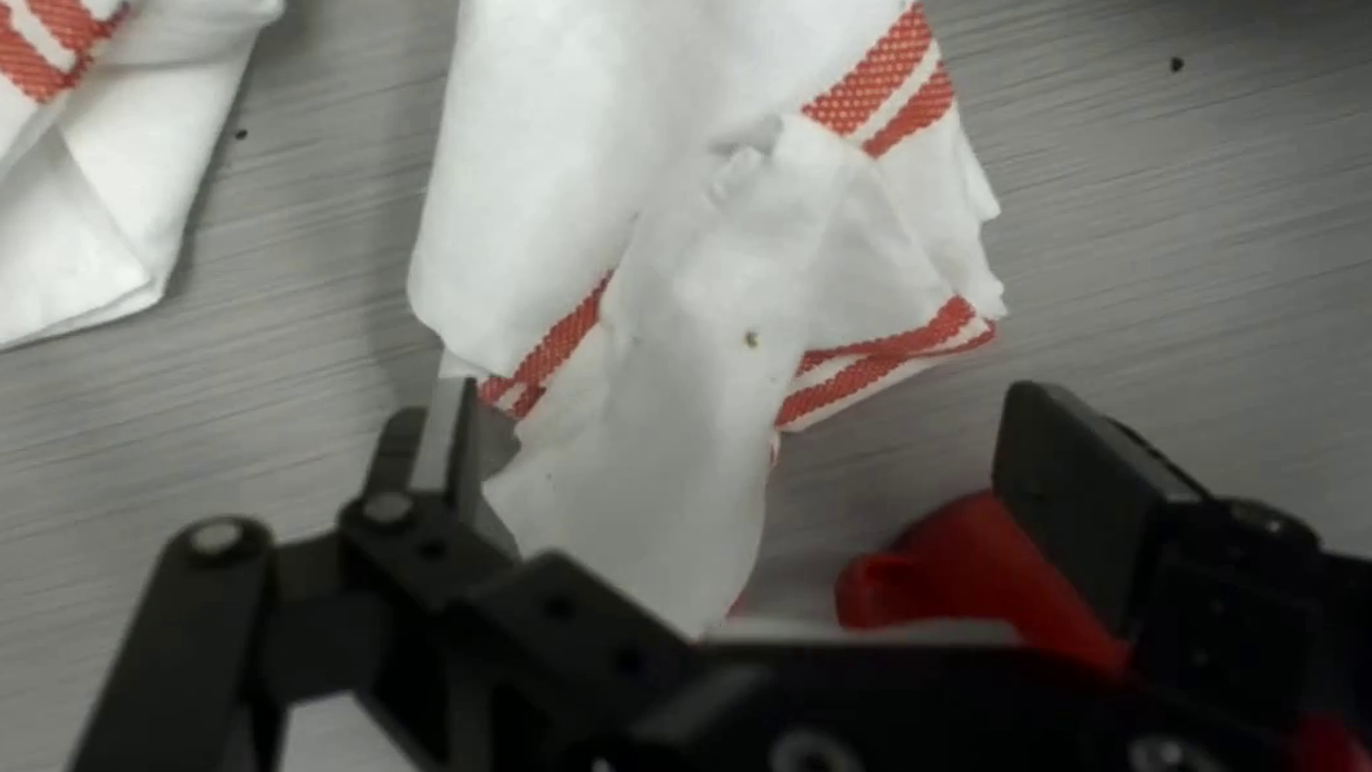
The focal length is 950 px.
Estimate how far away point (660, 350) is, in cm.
17.4
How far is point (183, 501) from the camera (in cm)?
25.4
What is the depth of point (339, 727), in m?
0.29
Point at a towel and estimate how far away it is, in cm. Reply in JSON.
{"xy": [702, 261], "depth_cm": 16.6}
